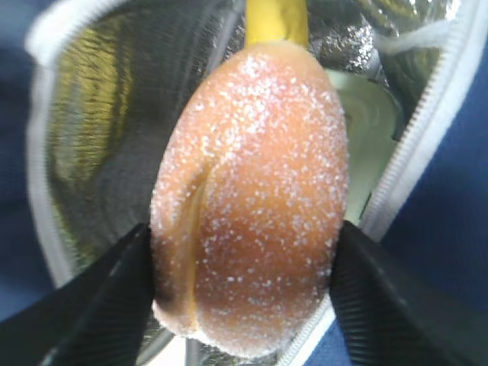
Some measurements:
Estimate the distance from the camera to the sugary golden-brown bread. 9.5 centimeters.
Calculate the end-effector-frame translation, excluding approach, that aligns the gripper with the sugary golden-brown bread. Right: 0.2 centimeters, then up: 2.7 centimeters.
